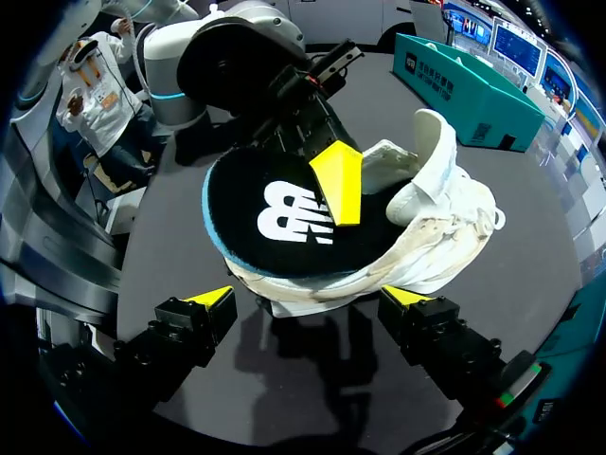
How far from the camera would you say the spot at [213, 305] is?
Estimated at 8 centimetres.

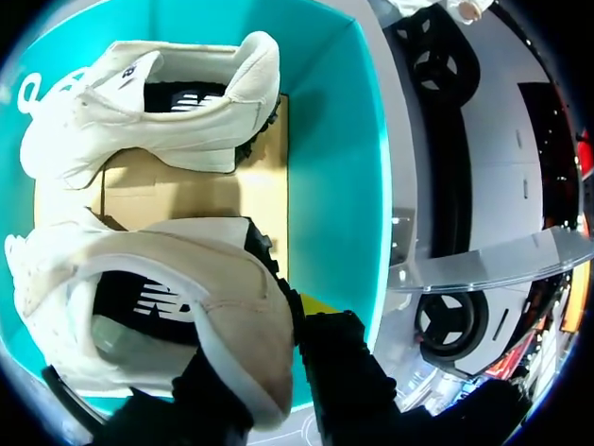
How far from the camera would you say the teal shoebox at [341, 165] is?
Estimated at 14 centimetres.

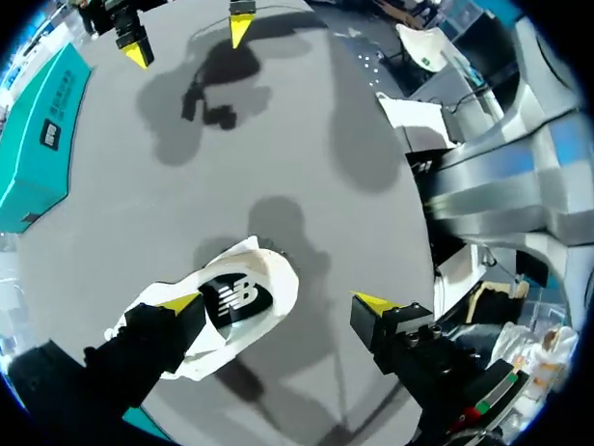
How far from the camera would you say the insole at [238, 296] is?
Estimated at 21 centimetres.

